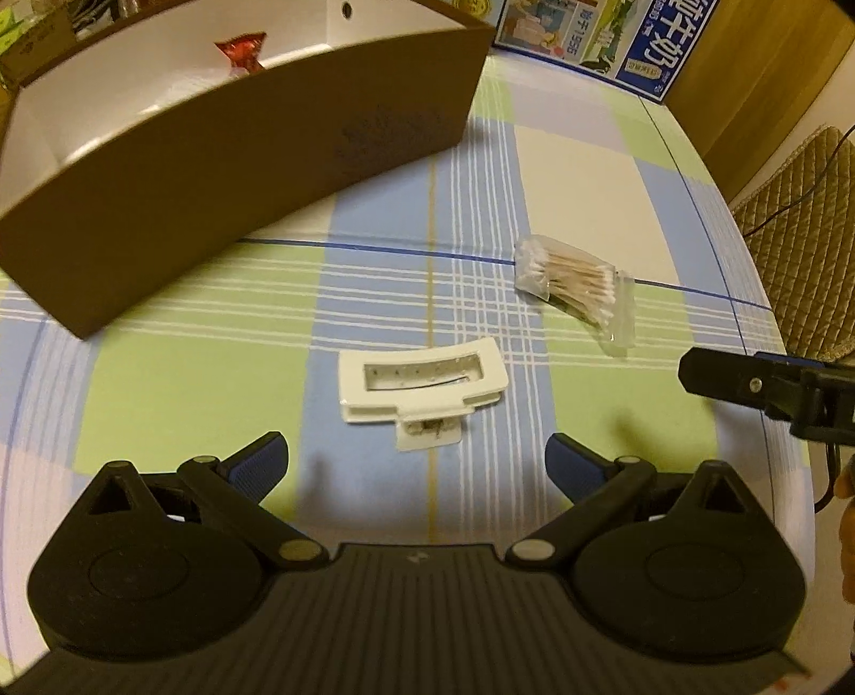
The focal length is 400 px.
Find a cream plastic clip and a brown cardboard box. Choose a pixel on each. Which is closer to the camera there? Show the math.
Cream plastic clip: at (422, 392), depth ~ 19.5 cm
Brown cardboard box: at (120, 191), depth ~ 14.8 cm
Comparison: 14.8 < 19.5
Closer to the camera: brown cardboard box
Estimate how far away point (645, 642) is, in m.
0.035
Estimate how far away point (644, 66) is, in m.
0.398
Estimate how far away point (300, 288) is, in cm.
24.1
